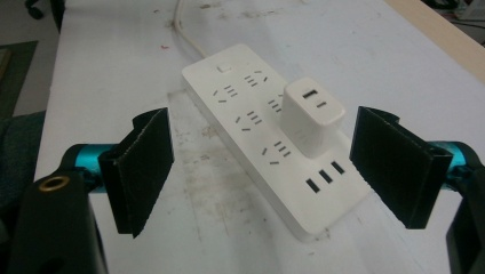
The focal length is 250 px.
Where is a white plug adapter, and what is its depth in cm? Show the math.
Location: (313, 111)
Opposite edges: (285, 92), (332, 138)
Span in the image = sqrt((332 - 285)^2 + (138 - 92)^2) = 66 px
Physical span: about 5.2 cm
Depth = focal length * physical span / span in the image = 250 * 5.2 / 66 = 19.7 cm
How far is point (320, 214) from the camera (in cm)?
18.5
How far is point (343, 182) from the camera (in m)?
0.199
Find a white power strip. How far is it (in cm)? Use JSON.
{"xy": [312, 187], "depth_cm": 19.7}
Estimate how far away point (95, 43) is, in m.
0.353
